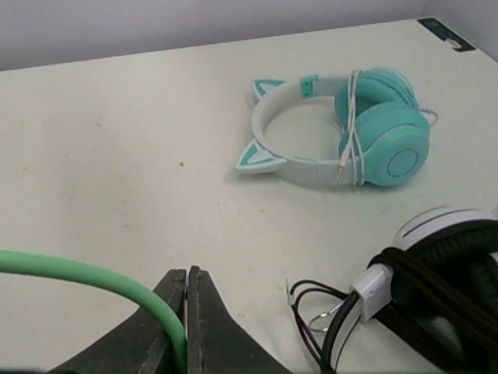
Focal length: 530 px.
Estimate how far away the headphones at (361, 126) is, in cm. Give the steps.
True size ≈ 17.9 cm
Endpoints: (252, 126), (429, 126)
Size in the image = 429 − 252 = 177 px
Distance = focal length × true size ÷ size in the image = 530 × 17.9 ÷ 177 = 53.6 cm
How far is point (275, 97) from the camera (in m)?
0.612
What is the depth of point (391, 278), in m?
0.392
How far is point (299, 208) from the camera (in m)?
0.518
